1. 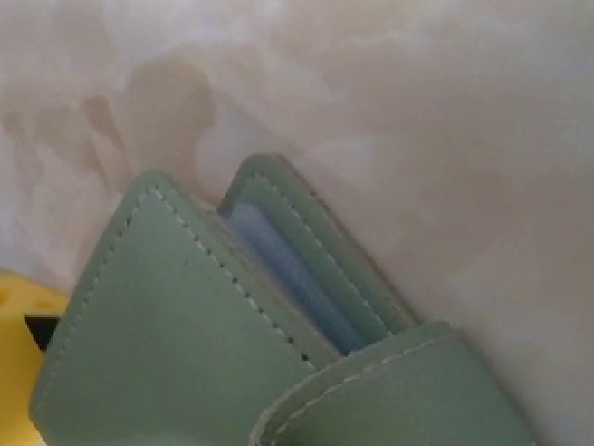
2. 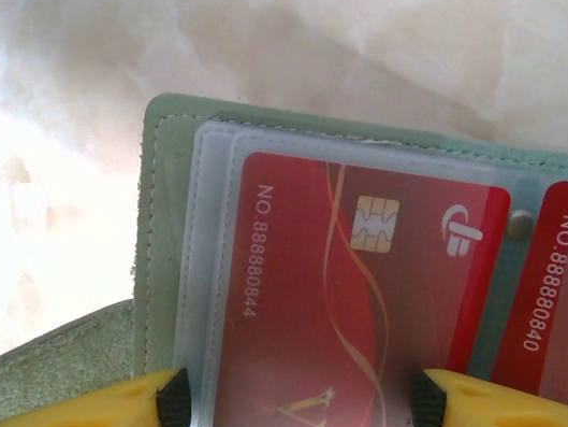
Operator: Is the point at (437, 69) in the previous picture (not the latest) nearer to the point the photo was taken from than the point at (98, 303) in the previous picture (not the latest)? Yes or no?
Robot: yes
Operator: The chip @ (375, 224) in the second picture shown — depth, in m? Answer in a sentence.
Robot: It's 0.080m away.
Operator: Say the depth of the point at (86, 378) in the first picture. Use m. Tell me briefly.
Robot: 0.123m, roughly.
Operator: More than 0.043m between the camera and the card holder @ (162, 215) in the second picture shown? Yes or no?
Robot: yes
